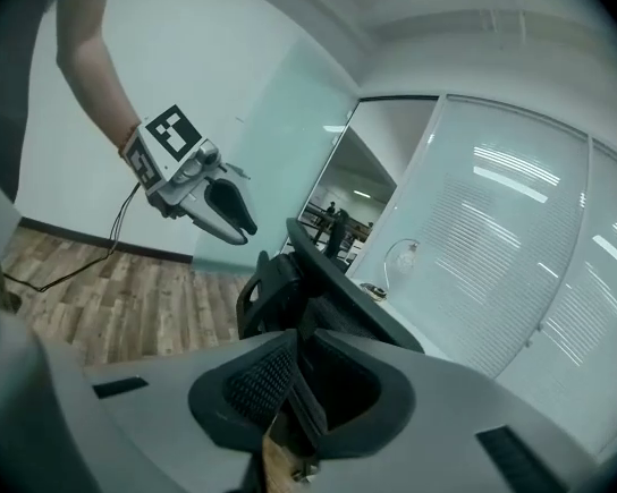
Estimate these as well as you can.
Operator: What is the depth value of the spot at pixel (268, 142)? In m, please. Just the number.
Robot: 1.42
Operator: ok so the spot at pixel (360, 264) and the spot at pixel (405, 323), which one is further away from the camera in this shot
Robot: spot at pixel (360, 264)
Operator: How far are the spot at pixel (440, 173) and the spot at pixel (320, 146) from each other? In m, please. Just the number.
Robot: 1.22
